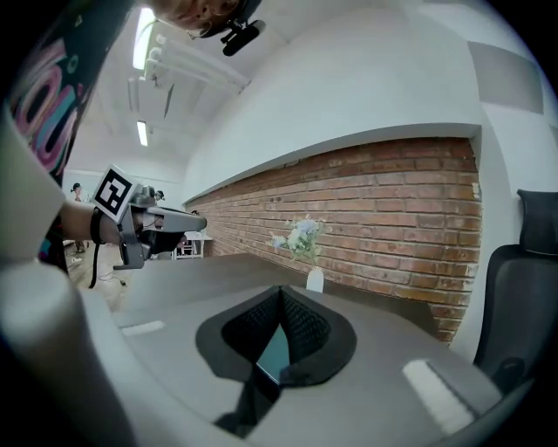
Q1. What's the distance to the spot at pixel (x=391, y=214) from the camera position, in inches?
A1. Its depth is about 17.7 inches.

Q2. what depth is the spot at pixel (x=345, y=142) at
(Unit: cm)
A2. 51.1 centimetres, roughly.

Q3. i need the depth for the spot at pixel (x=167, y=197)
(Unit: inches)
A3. Estimated at 138.4 inches.

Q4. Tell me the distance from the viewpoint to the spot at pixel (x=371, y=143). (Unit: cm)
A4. The camera is 49.6 centimetres from the spot at pixel (x=371, y=143).

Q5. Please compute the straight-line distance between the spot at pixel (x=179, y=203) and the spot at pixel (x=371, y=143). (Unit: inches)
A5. Roughly 199.3 inches.

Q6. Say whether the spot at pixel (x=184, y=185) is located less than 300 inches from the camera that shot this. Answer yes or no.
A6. Yes

